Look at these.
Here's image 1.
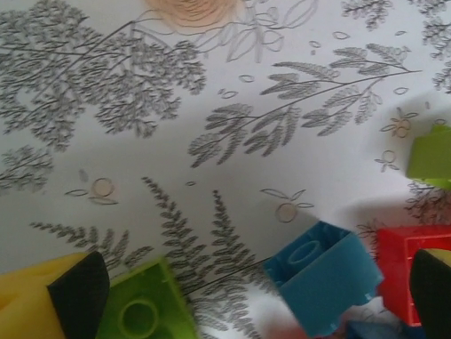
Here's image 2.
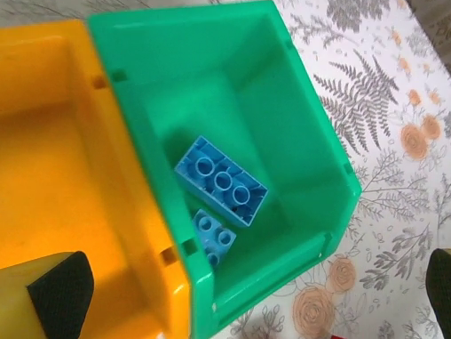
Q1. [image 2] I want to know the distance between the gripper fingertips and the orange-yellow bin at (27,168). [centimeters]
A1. 17.8 cm

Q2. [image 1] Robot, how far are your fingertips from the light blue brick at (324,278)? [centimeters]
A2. 2.9 cm

